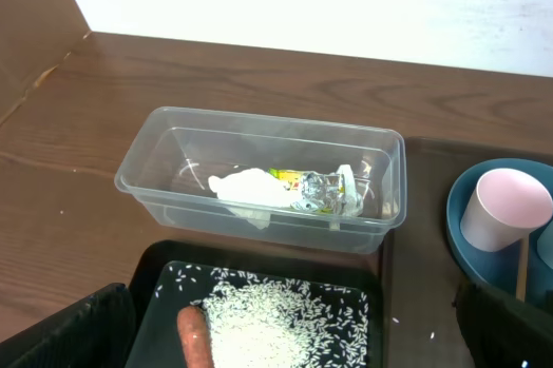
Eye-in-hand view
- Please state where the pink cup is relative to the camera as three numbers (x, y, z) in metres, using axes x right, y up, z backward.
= (0.231, -0.033, -0.363)
